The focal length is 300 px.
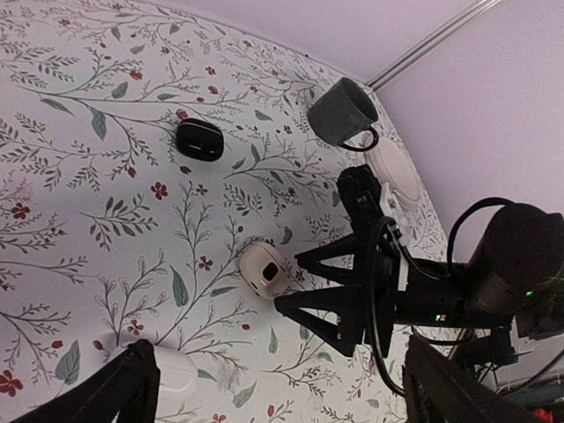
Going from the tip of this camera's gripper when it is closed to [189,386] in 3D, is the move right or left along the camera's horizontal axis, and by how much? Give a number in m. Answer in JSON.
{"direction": "left", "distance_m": 0.066}

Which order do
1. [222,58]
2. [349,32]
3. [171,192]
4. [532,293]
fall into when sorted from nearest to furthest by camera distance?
[532,293]
[171,192]
[222,58]
[349,32]

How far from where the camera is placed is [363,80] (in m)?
0.851

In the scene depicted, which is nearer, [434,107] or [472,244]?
[472,244]

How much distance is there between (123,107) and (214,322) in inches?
9.02

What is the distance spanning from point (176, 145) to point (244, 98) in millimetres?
159

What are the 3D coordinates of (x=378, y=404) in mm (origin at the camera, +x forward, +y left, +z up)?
(318, -129, -255)

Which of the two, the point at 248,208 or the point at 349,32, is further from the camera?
the point at 349,32

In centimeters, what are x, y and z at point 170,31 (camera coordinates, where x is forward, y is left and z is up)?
(36.5, 15.8, 25.6)

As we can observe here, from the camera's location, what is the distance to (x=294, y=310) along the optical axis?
9.66 inches

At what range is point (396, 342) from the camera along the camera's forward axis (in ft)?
1.294

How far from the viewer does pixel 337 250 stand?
0.277m

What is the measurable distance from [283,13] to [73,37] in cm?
40.5

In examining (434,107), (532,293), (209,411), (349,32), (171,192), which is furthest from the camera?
(434,107)

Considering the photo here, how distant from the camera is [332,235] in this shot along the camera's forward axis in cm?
39.9

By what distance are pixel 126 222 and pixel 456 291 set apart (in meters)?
0.274

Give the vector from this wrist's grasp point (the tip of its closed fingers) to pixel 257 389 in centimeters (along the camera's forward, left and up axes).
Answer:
(14.3, 2.0, -11.2)

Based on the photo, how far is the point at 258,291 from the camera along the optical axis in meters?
0.273

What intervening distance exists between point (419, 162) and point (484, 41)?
1.356 ft

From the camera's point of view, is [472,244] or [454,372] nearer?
[454,372]

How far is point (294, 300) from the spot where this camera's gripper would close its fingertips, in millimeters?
144

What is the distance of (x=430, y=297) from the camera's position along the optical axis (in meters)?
0.207

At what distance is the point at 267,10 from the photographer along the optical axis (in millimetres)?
496

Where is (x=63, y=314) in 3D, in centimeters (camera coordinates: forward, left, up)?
(16.7, 15.4, -7.6)

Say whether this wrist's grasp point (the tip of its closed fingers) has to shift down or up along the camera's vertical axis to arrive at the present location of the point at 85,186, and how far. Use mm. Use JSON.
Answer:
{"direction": "up", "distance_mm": 70}

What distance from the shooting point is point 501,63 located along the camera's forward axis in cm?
59.0

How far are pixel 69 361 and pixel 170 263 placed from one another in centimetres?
11.8
